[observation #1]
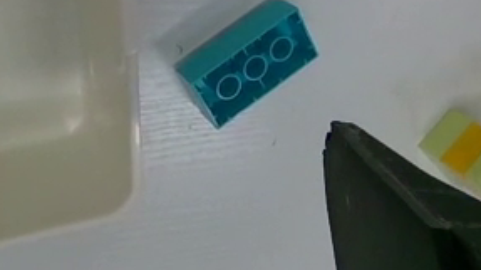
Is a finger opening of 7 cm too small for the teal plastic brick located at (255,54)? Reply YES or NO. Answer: NO
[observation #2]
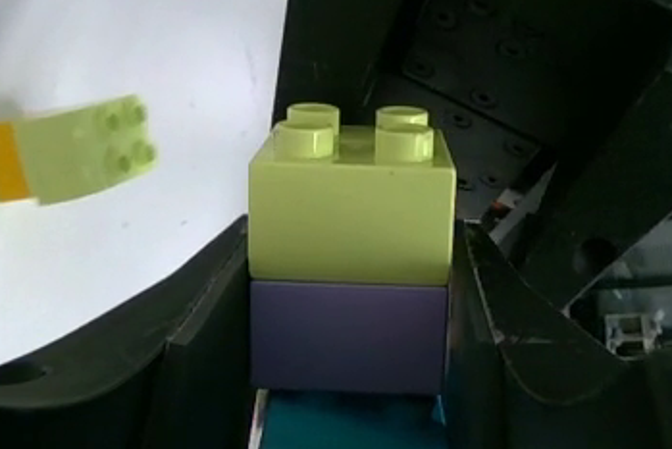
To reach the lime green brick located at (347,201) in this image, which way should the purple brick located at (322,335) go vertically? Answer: up
